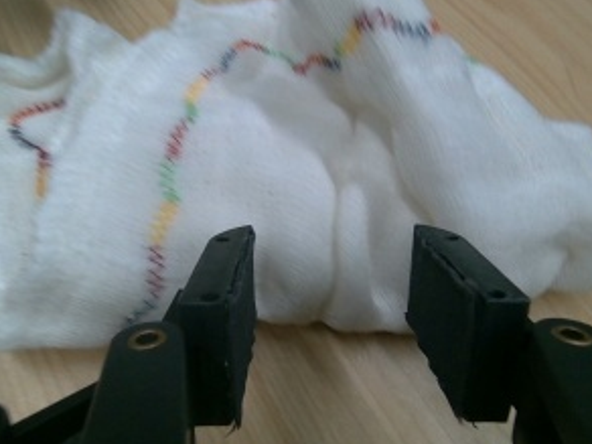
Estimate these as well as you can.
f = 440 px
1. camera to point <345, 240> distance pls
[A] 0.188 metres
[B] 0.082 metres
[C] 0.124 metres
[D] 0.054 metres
C
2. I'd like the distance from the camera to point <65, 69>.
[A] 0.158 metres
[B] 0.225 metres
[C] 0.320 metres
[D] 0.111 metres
A
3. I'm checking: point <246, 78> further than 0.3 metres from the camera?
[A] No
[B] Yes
A
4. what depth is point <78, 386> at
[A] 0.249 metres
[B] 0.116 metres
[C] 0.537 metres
B
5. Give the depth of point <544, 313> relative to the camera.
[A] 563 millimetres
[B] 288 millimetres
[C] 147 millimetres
C
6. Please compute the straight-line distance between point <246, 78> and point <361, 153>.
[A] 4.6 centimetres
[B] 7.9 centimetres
A
